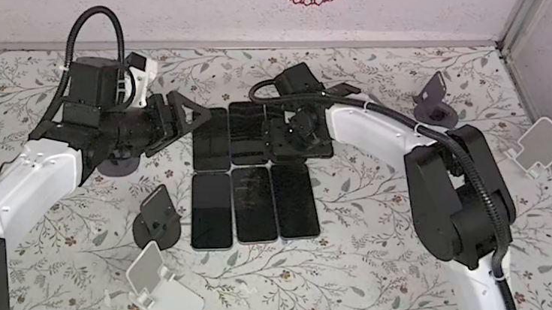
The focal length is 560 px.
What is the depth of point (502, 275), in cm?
62.0
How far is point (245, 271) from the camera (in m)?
0.919
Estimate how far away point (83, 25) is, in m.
0.722
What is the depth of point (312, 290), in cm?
89.1
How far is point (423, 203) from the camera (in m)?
0.608
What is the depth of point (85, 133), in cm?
66.0
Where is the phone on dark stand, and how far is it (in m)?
(211, 190), 1.001 m
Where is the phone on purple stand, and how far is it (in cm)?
(210, 146), 108.0 cm
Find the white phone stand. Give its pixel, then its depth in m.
(178, 305), 0.874 m
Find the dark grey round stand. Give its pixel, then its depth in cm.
(159, 221), 91.0 cm
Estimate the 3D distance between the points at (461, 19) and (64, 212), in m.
0.928
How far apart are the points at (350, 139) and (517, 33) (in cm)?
71.3
